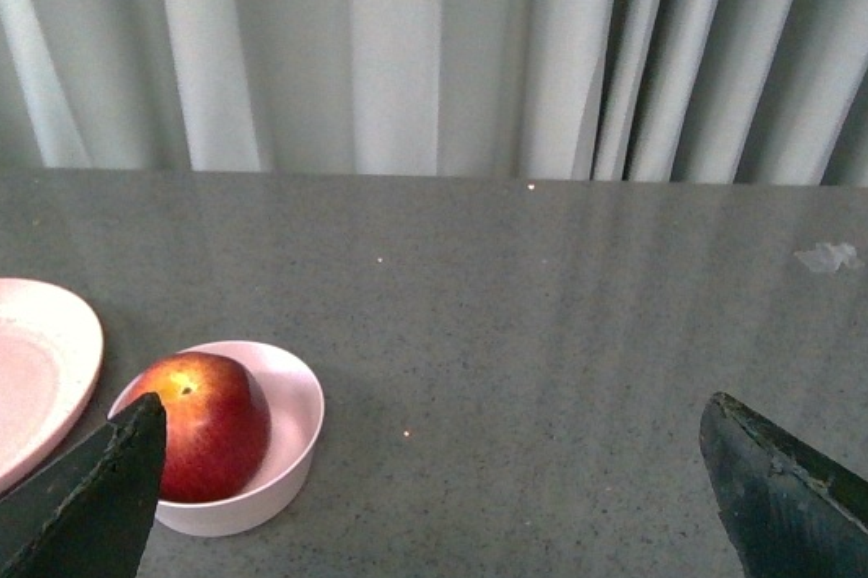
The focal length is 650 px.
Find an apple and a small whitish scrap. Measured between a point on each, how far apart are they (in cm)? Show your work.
Apple: pixel (219, 414), depth ≈ 33.5 cm
Small whitish scrap: pixel (826, 258), depth ≈ 57.8 cm
Gap in the image plane ≈ 49.2 cm
Depth gap = 57.8 − 33.5 = 24.3 cm
Distance = √(gap in the image plane² + depth gap²) = √(49.2² + 24.3²) = 54.9 cm
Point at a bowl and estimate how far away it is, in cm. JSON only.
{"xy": [290, 388], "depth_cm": 40.6}
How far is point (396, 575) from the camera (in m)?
0.329
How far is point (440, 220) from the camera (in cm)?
63.9
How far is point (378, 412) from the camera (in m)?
0.423
